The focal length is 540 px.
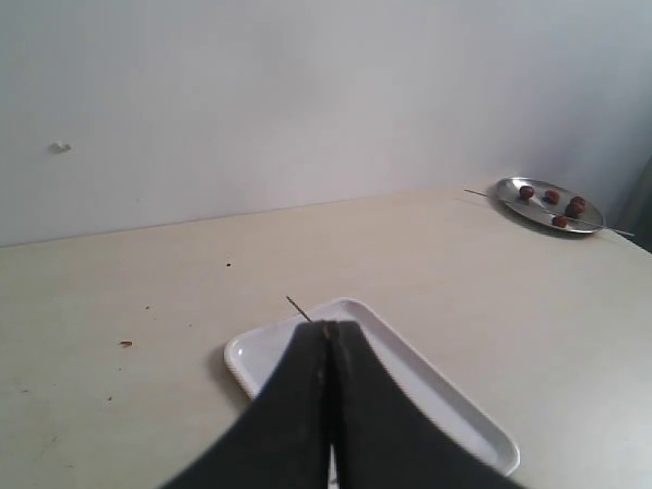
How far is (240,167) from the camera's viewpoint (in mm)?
737

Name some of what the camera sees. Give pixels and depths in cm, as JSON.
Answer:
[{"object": "round shiny metal plate", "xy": [541, 185], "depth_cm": 108.3}]

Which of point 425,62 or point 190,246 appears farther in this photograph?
point 425,62

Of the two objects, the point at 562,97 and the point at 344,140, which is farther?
the point at 562,97

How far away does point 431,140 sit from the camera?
0.906m

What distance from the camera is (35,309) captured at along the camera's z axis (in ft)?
1.832

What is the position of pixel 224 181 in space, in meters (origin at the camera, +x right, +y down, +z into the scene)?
(-0.140, -0.087, 0.737)

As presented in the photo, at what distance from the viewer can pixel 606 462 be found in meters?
0.539

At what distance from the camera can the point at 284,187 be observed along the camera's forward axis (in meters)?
0.801

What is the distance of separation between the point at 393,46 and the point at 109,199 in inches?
17.08

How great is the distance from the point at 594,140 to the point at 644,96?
14.2cm

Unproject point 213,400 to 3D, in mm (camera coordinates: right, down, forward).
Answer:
(-105, 144, 508)

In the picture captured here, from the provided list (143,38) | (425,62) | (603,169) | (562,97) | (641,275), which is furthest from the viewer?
(603,169)

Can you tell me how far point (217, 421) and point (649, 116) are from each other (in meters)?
1.184

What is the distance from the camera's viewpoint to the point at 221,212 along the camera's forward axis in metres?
0.767

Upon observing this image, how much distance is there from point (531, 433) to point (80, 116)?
578mm

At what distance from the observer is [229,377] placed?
53.4 centimetres

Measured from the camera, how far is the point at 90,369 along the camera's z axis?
51.0 centimetres
